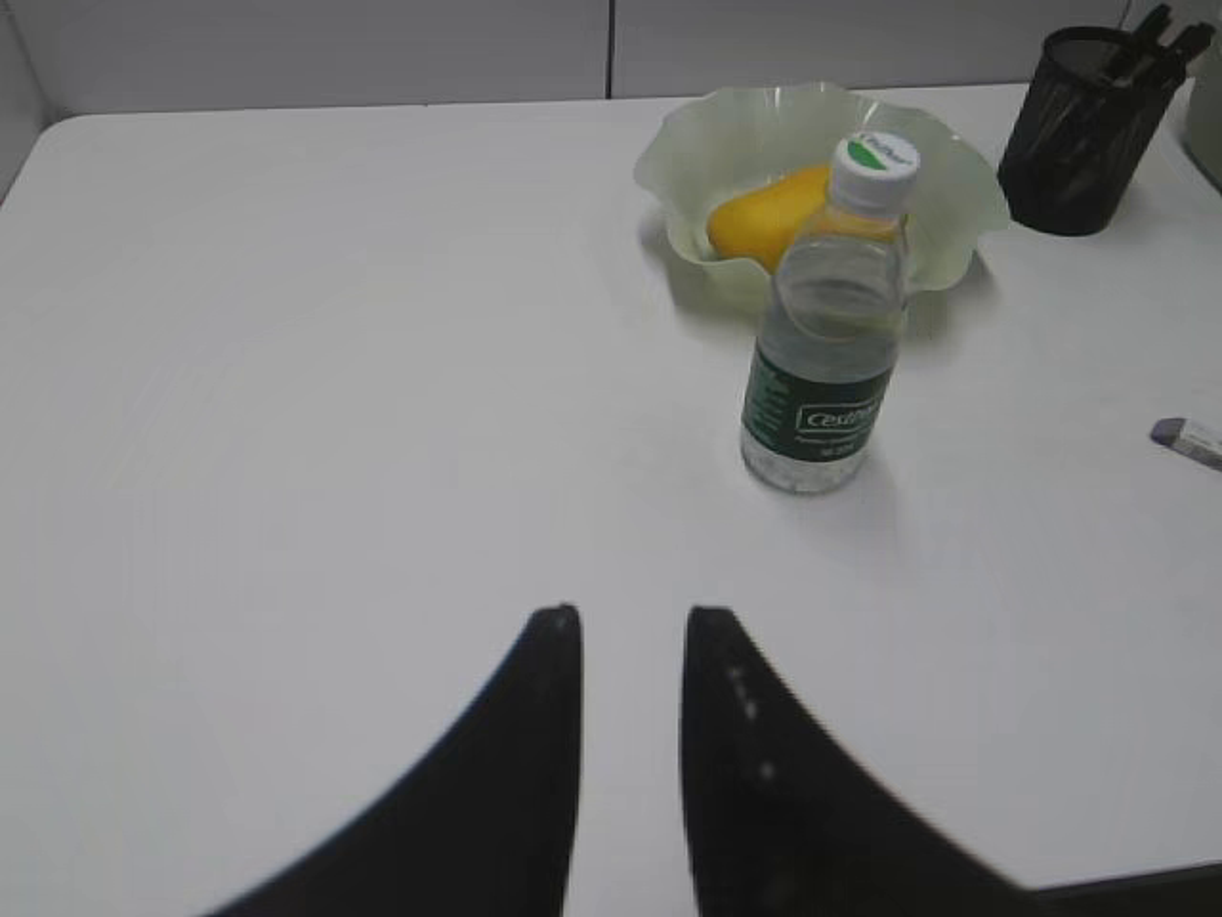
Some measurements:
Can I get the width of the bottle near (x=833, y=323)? That'd be about 5.5 centimeters.
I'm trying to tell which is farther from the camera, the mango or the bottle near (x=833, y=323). The farther one is the mango.
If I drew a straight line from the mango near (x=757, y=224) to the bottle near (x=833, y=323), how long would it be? Approximately 17.0 centimeters.
